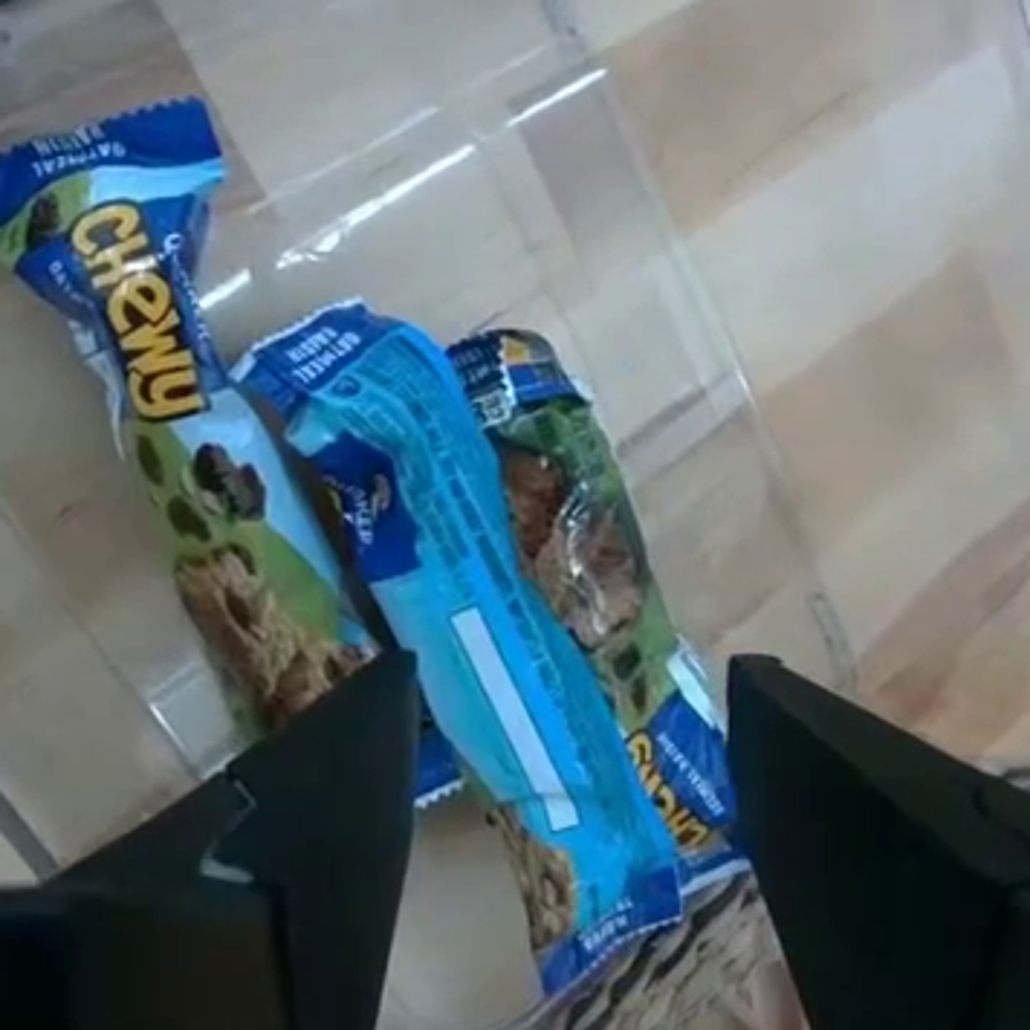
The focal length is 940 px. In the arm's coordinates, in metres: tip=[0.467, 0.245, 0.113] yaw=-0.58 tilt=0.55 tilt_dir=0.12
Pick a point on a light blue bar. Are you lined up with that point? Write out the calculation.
Light blue bar: at (478, 681)
Spot straight below the gripper: (403, 639)
Offset right in the image ≈ 0.012 m
Offset up in the image ≈ -0.008 m
Image right, in the arm's axes = (cos(yaw), sin(yaw)) = (cos(-0.58), sin(-0.58)) = (0.836, -0.548)
Image up, in the arm's axes = (-sin(yaw), cos(yaw)) = (0.548, 0.836)
Move = offset right × image right + offset up × image up = 0.012 × (0.836, -0.548) + (-0.008) × (0.548, 0.836) = (0.006, -0.013) m
New position = tip + move = (0.467, 0.245) + (0.006, -0.013) = (0.473, 0.232) m
Length of the move = √(0.006² + (-0.013)²) = 0.014 m
Lined up (within 0.02 m)? 0.014 < 0.02, so yes
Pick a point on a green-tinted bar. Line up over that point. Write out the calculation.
Green-tinted bar: at (574, 551)
Spot straight below the gripper: (403, 639)
Offset right in the image ≈ 0.036 m
Offset up in the image ≈ 0.015 m
Image right, in the arm's axes = (cos(yaw), sin(yaw)) = (cos(-0.58), sin(-0.58)) = (0.836, -0.548)
Image up, in the arm's axes = (-sin(yaw), cos(yaw)) = (0.548, 0.836)
Move = offset right × image right + offset up × image up = 0.036 × (0.836, -0.548) + 0.015 × (0.548, 0.836) = (0.038, -0.007) m
New position = tip + move = (0.467, 0.245) + (0.038, -0.007) = (0.505, 0.238) m
Length of the move = √(0.038² + (-0.007)²) = 0.039 m
Lined up to begin with (within 0.02 m)? 0.039 ≥ 0.02, so no
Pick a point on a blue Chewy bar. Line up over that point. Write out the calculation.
Blue Chewy bar: at (157, 435)
Spot straight below the gripper: (403, 639)
Offset right in the image ≈ -0.040 m
Offset up in the image ≈ 0.034 m
Image right, in the arm's axes = (cos(yaw), sin(yaw)) = (cos(-0.58), sin(-0.58)) = (0.836, -0.548)
Image up, in the arm's axes = (-sin(yaw), cos(yaw)) = (0.548, 0.836)
Move = offset right × image right + offset up × image up = -0.040 × (0.836, -0.548) + 0.034 × (0.548, 0.836) = (-0.015, 0.050) m
New position = tip + move = (0.467, 0.245) + (-0.015, 0.050) = (0.452, 0.295) m
Length of the move = √((-0.015)² + 0.050²) = 0.052 m
Lined up to begin with (within 0.02 m)? 0.052 ≥ 0.02, so no
